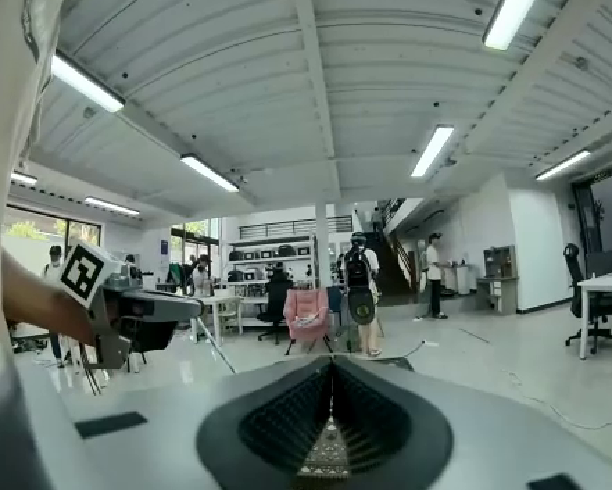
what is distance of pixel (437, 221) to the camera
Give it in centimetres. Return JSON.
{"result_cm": 516.6}

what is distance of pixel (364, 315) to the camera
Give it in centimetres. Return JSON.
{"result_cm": 233.8}

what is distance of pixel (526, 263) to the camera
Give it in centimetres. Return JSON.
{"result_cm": 261.1}

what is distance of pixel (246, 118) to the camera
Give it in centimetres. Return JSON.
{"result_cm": 229.6}

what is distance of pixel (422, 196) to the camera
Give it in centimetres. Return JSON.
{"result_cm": 409.2}

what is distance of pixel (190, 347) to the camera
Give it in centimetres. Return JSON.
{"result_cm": 308.0}

